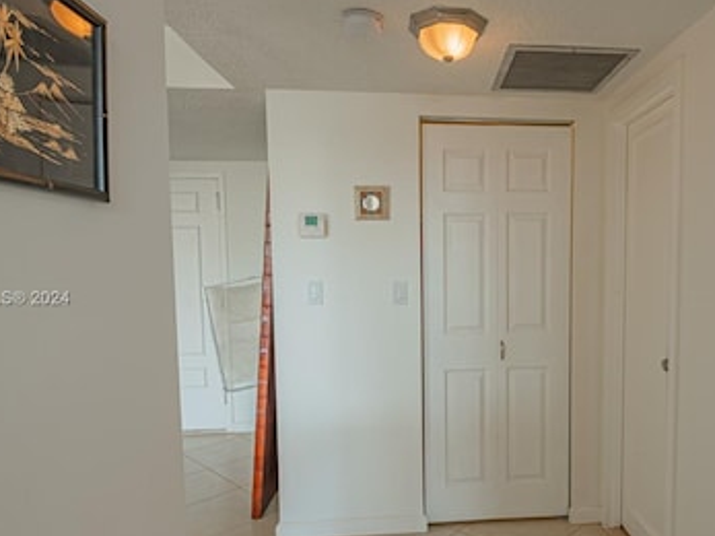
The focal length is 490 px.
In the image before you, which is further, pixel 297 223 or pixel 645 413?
pixel 297 223

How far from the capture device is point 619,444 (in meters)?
2.30

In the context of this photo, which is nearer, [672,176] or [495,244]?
[672,176]

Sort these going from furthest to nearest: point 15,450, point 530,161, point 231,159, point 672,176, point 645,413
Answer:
point 231,159, point 530,161, point 645,413, point 672,176, point 15,450

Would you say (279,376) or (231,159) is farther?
(231,159)

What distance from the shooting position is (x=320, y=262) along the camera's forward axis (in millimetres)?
2569

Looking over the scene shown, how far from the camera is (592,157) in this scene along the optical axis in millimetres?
2410

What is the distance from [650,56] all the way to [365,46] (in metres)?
1.15

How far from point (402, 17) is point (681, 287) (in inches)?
54.6

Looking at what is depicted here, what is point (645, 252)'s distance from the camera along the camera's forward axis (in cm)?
208

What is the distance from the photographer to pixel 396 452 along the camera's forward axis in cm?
254

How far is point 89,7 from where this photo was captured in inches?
40.4

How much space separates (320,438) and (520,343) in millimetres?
1158

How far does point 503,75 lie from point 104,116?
5.52 feet

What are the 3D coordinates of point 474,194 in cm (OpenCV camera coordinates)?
(64, -38, 252)

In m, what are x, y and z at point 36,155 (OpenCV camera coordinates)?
(-0.46, -0.16, 0.88)

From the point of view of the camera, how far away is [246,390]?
167 inches

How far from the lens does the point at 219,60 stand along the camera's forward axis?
7.38ft

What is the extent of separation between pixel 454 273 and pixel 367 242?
474mm

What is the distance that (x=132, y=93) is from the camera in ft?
3.71

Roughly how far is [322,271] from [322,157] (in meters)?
0.56

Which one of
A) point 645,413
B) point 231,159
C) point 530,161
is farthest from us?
point 231,159

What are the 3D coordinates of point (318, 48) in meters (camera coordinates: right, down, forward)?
(-0.11, -0.84, 2.04)
